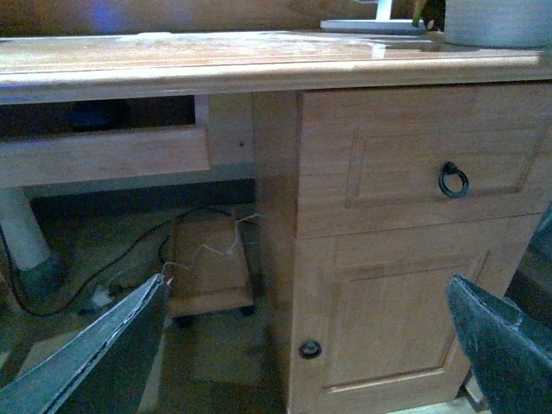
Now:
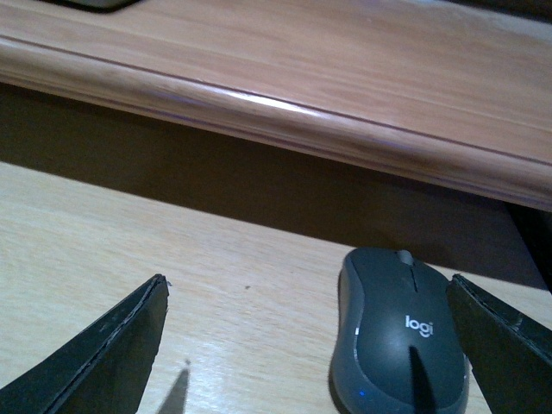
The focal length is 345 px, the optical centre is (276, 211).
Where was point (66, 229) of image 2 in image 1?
out of view
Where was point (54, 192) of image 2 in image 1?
out of view
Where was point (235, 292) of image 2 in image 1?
out of view
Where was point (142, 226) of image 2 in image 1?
out of view
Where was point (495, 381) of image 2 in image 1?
on the gripper
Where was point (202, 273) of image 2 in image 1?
out of view
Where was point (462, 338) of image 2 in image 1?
on the gripper
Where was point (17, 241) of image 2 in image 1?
out of view
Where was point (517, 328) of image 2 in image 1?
on the gripper
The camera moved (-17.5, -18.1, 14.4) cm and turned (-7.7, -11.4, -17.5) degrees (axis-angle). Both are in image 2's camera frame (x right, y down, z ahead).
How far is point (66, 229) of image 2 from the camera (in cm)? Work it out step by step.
Same point in image 1: out of view, so can't triangulate
Depth by eye ≈ 19.5 cm
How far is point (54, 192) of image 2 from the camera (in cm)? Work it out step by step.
Same point in image 1: out of view, so can't triangulate
Depth by eye ≈ 21.3 cm
